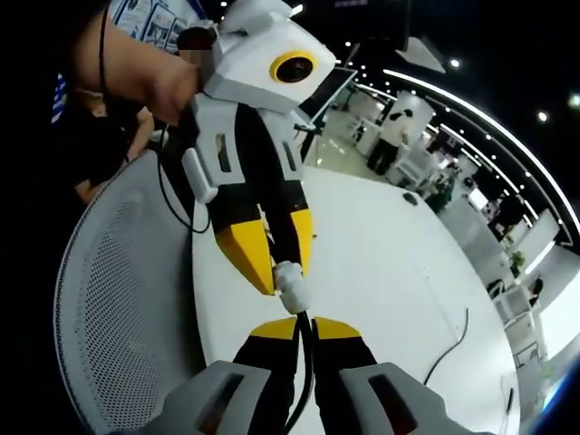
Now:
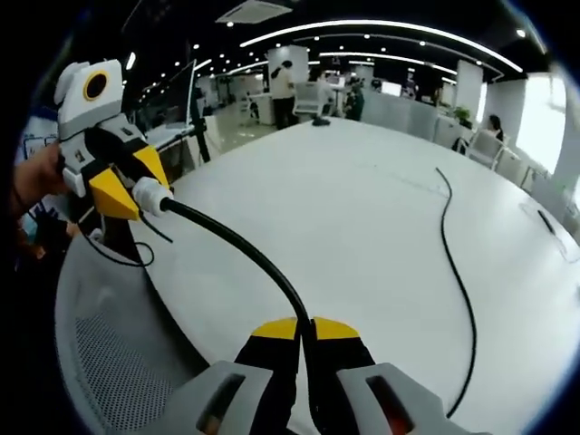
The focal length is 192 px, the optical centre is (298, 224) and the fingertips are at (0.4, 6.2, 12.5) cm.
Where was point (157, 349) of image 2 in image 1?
[167, 320]
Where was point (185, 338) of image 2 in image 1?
[196, 324]
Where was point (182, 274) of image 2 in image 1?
[224, 268]
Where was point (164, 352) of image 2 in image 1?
[171, 331]
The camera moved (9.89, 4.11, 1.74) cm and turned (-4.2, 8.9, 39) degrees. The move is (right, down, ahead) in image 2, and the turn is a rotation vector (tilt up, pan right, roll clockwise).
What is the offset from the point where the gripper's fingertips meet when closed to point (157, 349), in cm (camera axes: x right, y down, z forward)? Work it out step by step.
Match in image 1: (167, 320)
Lens distortion: too large to triangulate
Estimated depth: about 16.4 cm
Right of the camera: about -19.1 cm
Down from the camera: about 16.9 cm
Offset = (right, down, depth) - fingertips = (-19.1, 16.9, 16.4) - (0.4, 6.2, 12.5) = (-19.5, 10.7, 3.9) cm
Would the fingertips close on that exact spot? no
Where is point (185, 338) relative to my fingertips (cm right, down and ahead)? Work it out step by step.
Match in image 1: (196, 324)
Lens distortion: too large to triangulate
Estimated depth: about 20.0 cm
Right of the camera: about -15.9 cm
Down from the camera: about 16.0 cm
Offset = (right, down, depth) - fingertips = (-15.9, 16.0, 20.0) - (0.4, 6.2, 12.5) = (-16.3, 9.8, 7.5) cm
Would the fingertips close on that exact spot? no
